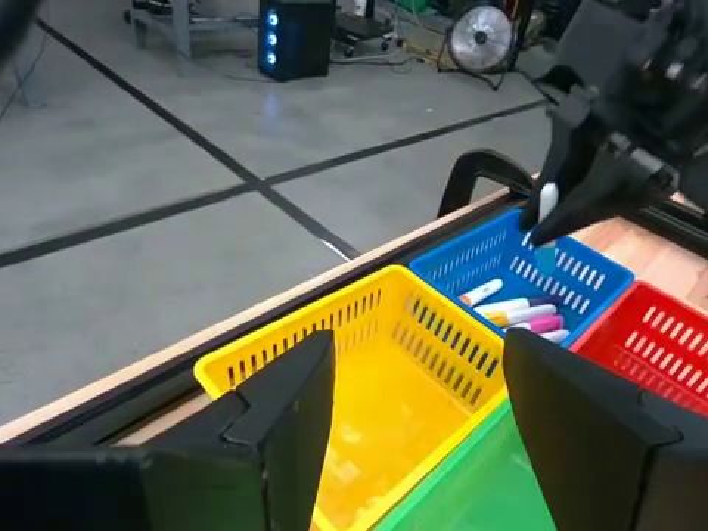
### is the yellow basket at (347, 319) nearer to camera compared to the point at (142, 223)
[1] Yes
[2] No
1

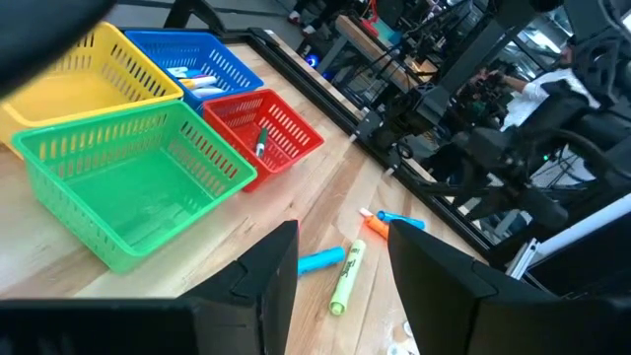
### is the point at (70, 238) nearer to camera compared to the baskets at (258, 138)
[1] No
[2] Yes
2

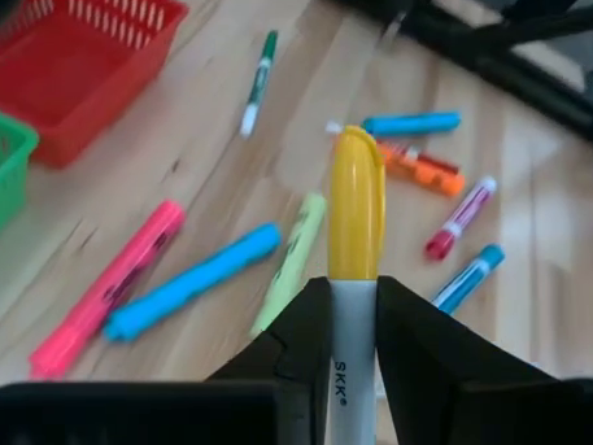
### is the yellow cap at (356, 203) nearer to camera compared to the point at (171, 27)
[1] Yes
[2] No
1

